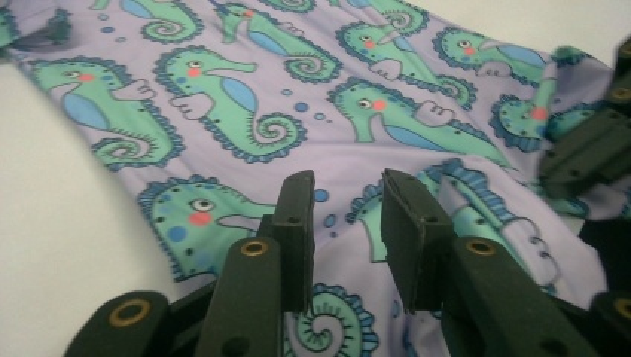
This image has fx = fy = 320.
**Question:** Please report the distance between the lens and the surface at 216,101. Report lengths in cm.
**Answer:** 20 centimeters or so.

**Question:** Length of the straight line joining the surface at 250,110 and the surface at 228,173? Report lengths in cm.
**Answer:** About 5 centimeters.

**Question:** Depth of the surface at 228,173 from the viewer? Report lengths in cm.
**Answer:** Its depth is about 16 centimeters.

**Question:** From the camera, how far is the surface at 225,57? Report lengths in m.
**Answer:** Roughly 0.22 meters.

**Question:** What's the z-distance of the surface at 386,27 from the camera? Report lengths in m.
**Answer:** It's about 0.27 meters away.

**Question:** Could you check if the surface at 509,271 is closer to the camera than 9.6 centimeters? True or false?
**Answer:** True

